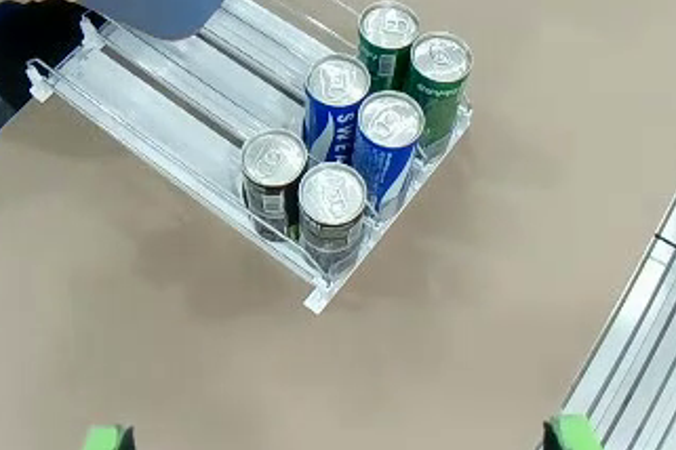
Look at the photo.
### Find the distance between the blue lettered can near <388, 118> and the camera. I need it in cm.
58.4 cm, roughly.

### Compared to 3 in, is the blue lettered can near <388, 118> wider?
nope

